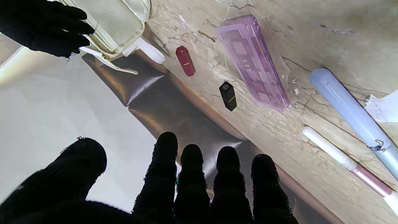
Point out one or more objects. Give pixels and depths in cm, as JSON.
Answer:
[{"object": "pale blue tube", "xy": [351, 112], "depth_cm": 13.1}]

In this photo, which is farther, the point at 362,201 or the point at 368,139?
the point at 362,201

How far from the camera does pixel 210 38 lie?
0.760ft

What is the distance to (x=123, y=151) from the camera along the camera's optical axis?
1.905 feet

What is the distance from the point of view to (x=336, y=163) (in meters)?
0.23

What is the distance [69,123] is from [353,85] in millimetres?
790

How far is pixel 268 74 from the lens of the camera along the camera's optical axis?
6.88 inches

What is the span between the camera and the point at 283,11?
0.403 ft

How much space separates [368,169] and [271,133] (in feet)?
0.54

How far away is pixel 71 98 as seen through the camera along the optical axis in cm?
68.6

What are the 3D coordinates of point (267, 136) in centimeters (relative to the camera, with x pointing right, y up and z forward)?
(16.2, -4.0, 37.6)

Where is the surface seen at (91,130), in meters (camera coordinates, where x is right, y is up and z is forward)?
(-0.377, -0.045, 0.623)

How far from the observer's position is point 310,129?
20.9 centimetres

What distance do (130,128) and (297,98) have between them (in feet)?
1.79

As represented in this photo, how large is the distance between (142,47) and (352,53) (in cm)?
39.6

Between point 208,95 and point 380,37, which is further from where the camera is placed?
point 208,95

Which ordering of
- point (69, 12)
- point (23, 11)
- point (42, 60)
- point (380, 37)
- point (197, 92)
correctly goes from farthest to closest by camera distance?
1. point (42, 60)
2. point (197, 92)
3. point (69, 12)
4. point (23, 11)
5. point (380, 37)

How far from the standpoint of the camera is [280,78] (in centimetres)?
18.4
